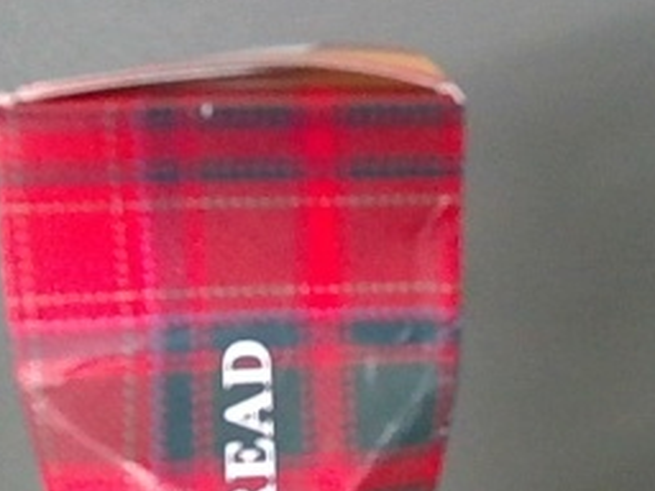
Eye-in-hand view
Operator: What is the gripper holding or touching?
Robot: No gripper is visible in the photo, so nothing can be seen being held or touched by one.
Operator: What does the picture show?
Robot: It shows a blurry close-up of one end of a red plaid package with white lettering against a grey background.
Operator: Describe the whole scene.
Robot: A red tartan package with dark green and blue bands and thin pale lines stands out against a plain grey background. White capital letters run sideways up its front, partly cut off by the bottom of the photo. The image is somewhat blurry, and the package looks a little creased and shiny.
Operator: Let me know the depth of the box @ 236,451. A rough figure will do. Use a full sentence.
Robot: The range from the camera to the box @ 236,451 is 9 cm.
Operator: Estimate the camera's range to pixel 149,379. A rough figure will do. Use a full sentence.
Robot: The camera depth at pixel 149,379 is 9 cm.
